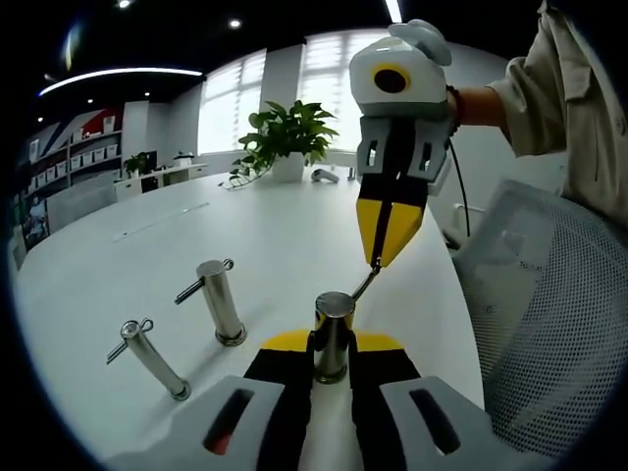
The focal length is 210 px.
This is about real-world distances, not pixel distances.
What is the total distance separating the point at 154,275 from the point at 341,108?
2.579m

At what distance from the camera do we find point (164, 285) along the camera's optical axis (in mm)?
179

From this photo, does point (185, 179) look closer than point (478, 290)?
No

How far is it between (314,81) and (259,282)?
2.836 metres

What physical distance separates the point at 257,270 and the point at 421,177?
196 mm

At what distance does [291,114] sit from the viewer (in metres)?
0.749

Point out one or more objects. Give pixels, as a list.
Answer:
- mesh chair (549, 324)

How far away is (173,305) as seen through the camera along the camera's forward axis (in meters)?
0.155

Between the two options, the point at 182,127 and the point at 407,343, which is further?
the point at 182,127

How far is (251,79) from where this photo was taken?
2430mm

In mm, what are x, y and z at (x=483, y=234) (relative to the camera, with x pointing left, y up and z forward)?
(-227, 8, 243)

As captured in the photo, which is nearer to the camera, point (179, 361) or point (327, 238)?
point (179, 361)

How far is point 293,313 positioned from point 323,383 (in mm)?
73

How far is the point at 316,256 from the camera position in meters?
0.273

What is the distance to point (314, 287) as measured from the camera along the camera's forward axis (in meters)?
0.213

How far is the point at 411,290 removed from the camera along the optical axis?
8.36 inches

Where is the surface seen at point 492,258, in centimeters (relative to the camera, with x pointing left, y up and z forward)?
(-21.5, -2.5, 21.0)

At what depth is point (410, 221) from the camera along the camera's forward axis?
0.131 m
